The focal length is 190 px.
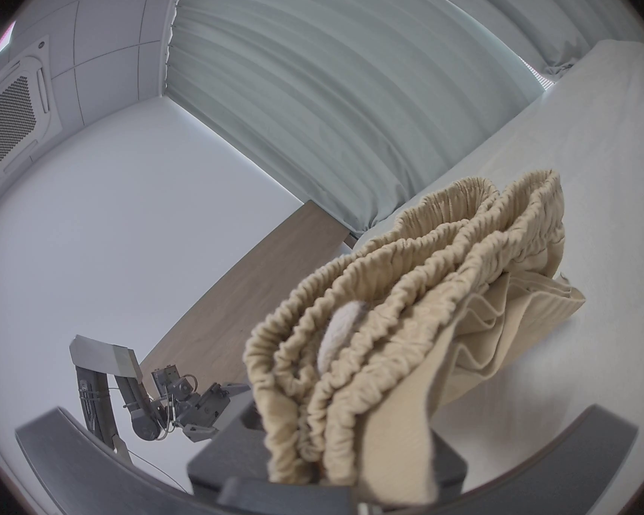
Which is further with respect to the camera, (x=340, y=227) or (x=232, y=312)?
(x=340, y=227)

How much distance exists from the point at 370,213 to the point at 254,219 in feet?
2.54

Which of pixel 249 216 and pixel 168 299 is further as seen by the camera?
pixel 249 216

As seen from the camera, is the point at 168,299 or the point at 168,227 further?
the point at 168,227

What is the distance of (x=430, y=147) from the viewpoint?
33.21 inches

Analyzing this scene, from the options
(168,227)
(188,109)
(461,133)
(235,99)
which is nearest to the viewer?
(461,133)

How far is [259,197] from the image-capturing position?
1330mm

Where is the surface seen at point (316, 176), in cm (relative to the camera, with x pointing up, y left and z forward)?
(56.3, 3.7, 129.4)

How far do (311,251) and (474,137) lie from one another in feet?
3.66

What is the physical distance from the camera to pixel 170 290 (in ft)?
2.74

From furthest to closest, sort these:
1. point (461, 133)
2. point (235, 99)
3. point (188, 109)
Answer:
1. point (188, 109)
2. point (235, 99)
3. point (461, 133)

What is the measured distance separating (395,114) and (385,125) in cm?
8.3

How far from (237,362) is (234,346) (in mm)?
76

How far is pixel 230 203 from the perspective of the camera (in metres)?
1.20

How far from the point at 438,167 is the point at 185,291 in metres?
1.48

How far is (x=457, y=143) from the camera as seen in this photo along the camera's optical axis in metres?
0.76

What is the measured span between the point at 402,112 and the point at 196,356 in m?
1.52

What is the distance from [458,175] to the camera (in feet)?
2.22

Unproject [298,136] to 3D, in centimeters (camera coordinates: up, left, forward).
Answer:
(79.3, 15.7, 114.9)

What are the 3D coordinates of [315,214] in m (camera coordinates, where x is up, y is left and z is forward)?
(0.313, 0.050, 1.397)

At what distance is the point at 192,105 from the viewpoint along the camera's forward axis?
126.3 centimetres

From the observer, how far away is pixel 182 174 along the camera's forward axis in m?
1.13

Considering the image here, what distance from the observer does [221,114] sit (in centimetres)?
123.3
